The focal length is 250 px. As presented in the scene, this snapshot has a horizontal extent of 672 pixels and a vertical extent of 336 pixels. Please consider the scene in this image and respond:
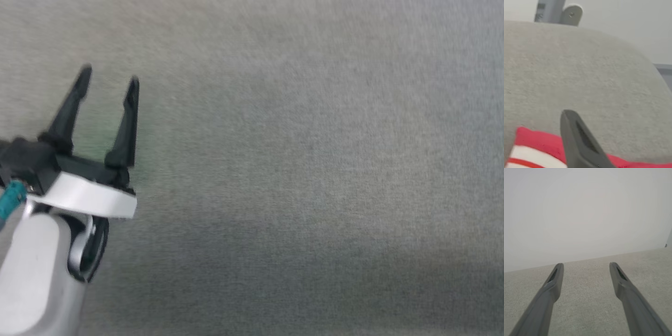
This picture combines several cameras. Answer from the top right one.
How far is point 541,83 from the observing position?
27.4 centimetres

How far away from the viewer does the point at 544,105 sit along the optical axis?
0.837 ft

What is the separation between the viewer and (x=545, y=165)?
190 mm

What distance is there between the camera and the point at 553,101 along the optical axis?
0.27 meters

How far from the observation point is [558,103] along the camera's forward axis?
266mm

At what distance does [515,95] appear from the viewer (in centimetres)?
24.8
